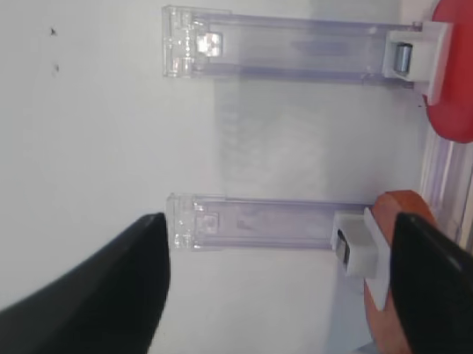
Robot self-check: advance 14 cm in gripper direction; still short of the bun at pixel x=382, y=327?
no
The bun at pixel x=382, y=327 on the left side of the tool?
no
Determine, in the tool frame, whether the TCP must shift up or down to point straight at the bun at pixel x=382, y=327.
down
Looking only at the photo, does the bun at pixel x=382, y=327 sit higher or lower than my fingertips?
lower
